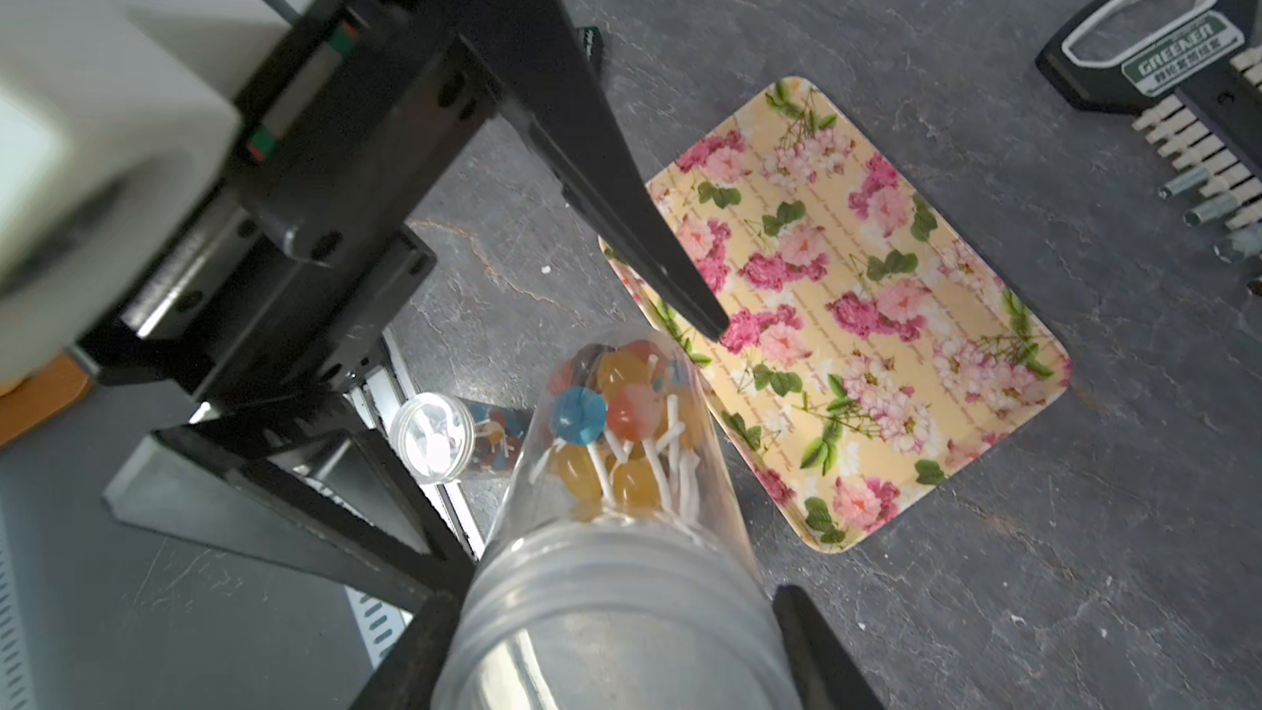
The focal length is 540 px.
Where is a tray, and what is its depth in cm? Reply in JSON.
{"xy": [883, 300], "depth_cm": 40.3}
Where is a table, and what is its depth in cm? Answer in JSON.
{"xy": [1091, 617], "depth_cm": 34.3}
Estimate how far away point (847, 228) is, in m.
0.42
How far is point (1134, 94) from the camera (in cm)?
38.4
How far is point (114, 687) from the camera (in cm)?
49.2
